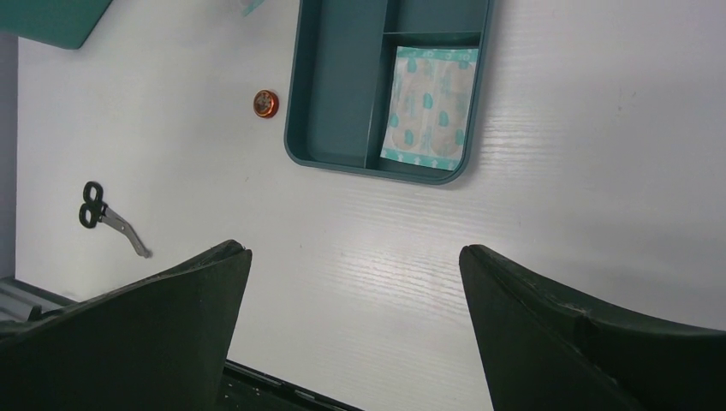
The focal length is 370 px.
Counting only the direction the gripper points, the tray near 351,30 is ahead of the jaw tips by 24 cm.
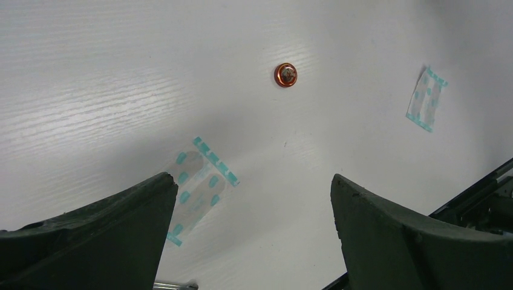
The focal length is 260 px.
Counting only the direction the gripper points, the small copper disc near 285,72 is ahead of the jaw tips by 16 cm.
